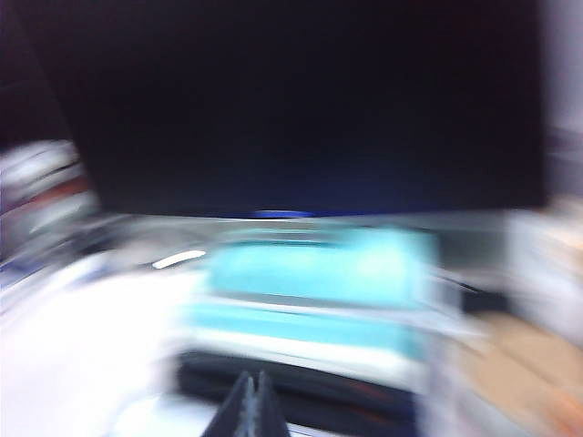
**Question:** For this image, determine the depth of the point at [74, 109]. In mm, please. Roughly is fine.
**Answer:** Somewhere near 443 mm.

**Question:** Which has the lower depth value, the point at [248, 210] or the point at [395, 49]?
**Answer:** The point at [395, 49], I think.

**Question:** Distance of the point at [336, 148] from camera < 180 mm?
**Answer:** No

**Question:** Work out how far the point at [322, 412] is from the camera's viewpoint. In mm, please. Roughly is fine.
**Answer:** About 404 mm.

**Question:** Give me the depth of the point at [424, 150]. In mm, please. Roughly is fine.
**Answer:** It's roughly 357 mm from the lens.

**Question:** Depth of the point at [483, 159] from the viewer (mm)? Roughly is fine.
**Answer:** About 347 mm.

